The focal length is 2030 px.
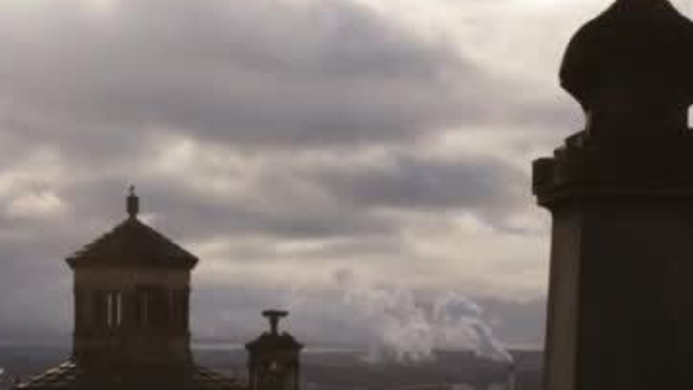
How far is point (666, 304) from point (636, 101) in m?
1.29

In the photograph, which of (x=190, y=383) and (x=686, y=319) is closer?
(x=686, y=319)

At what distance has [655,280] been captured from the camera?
12506 mm

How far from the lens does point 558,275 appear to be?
42.7 feet

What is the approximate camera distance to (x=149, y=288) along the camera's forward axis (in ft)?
172

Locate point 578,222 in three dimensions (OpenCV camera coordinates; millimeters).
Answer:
(1440, 174, 12619)

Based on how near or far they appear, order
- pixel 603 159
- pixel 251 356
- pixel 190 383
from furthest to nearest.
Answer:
pixel 190 383 > pixel 251 356 > pixel 603 159

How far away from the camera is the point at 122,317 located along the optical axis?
171ft

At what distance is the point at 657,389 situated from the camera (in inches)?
490

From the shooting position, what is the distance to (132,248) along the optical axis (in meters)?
52.1

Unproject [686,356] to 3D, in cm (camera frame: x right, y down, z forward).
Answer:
(210, 100, 1253)

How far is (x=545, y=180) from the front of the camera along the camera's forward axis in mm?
12929

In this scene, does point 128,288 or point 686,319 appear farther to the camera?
point 128,288

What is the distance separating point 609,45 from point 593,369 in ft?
6.63

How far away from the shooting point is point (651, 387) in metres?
12.4

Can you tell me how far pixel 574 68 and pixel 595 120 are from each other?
358mm

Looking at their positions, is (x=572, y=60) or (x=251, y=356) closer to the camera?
(x=572, y=60)

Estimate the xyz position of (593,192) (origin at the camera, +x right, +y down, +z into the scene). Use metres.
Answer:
(1.51, -0.02, 12.45)

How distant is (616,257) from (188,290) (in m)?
40.7

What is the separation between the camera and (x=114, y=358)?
5153cm

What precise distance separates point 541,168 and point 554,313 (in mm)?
935

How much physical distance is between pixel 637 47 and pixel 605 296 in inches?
62.1

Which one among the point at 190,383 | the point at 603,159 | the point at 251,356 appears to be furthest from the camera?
the point at 190,383
